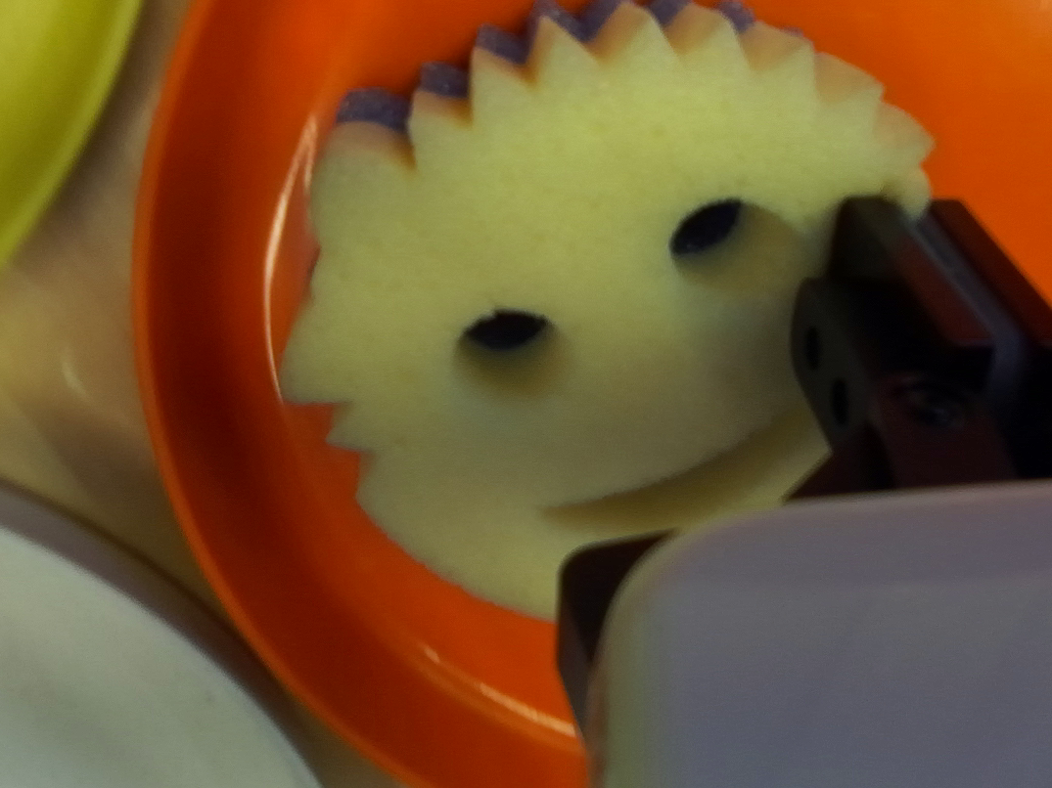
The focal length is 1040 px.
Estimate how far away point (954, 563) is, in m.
0.074
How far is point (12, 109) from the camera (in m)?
0.179
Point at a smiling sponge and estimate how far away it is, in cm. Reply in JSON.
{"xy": [574, 206], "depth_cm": 14.9}
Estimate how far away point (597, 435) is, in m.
0.169
